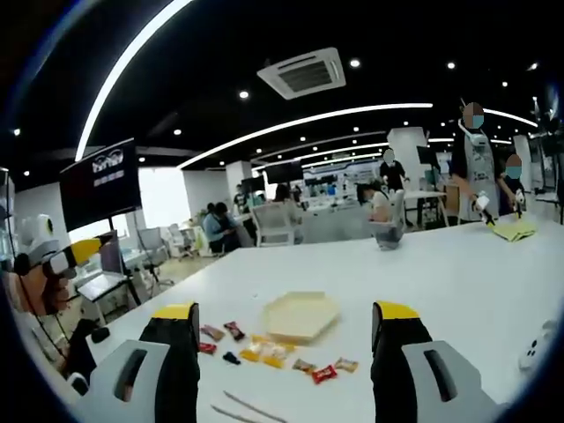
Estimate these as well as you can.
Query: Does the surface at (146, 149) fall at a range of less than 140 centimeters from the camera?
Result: no
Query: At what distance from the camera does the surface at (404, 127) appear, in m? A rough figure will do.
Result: 4.17
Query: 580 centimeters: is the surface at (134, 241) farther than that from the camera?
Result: no
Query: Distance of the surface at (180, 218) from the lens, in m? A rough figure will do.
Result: 4.91
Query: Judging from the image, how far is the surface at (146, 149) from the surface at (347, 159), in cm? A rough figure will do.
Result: 540
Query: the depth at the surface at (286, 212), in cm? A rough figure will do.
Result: 207
